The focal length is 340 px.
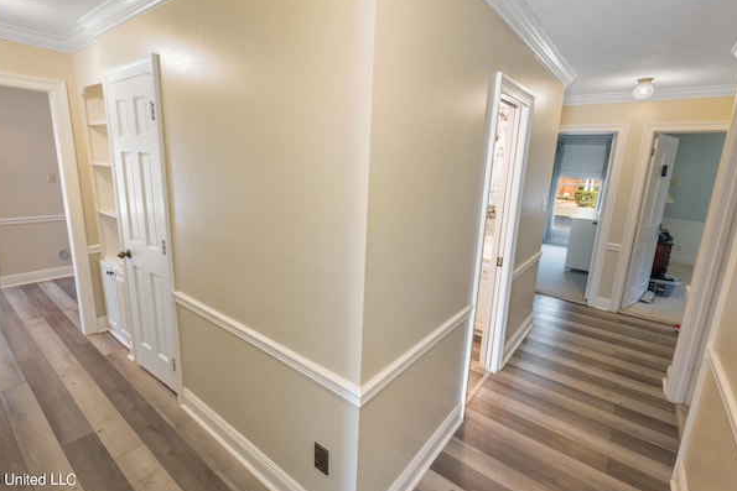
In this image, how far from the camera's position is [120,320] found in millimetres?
2775

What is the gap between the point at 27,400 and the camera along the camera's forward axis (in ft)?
6.98

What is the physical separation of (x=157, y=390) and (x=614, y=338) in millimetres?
3983

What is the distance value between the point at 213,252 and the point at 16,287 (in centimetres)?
396

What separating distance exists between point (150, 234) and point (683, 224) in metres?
8.20

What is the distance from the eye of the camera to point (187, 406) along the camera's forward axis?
6.93 ft

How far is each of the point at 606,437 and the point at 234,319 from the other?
2287 millimetres

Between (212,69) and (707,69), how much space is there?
3.62 metres

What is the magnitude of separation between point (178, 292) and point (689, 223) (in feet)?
26.5

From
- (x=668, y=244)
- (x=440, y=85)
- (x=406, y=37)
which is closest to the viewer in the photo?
(x=406, y=37)

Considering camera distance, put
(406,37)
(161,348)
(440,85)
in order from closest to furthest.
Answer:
(406,37) → (440,85) → (161,348)

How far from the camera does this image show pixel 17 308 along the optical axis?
3.32 m

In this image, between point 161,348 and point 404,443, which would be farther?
point 161,348

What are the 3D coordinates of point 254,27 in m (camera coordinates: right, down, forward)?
(-0.44, -0.83, 1.26)

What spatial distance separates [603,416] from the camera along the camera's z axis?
2256 mm

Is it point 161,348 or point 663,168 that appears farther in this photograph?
point 663,168

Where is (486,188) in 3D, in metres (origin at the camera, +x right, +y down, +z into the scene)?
(0.67, -0.32, 1.91)

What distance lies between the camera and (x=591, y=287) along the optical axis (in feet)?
13.4

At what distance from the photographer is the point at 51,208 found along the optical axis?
4.16 meters

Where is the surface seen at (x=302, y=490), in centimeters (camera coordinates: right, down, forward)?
(-30, 111, 153)

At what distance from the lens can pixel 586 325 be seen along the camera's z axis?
357cm

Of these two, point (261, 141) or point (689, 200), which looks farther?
point (689, 200)

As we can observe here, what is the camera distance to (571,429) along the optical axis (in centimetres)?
212
